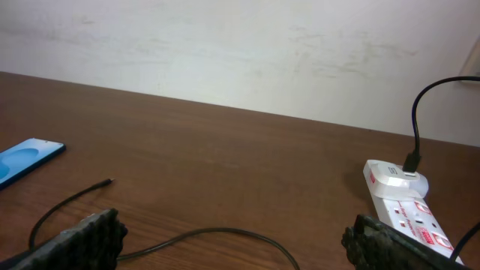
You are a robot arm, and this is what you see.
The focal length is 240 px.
[request] If the robot's other arm moved the phone at (20, 158) into line with this gripper, toward which side of the image would it move it?
(A) left (B) right
[reply] (B)
[request] Is the white adapter at (399, 188) too far for the gripper's fingertips, given they can travel 200 mm at most?
(A) No (B) Yes
[reply] (B)
